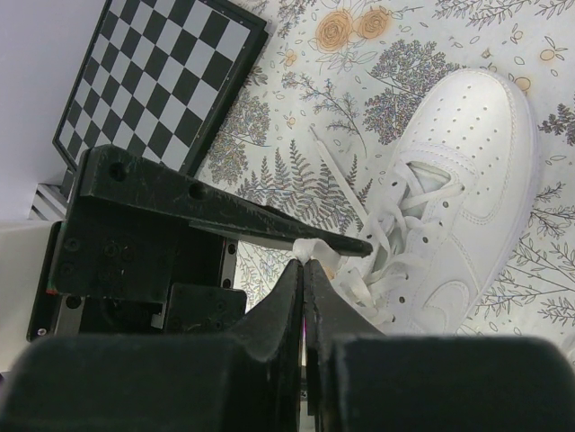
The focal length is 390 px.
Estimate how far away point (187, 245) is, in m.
0.196
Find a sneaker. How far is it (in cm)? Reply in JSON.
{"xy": [444, 225], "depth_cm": 23.4}
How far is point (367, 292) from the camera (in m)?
0.221
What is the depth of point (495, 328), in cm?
28.0
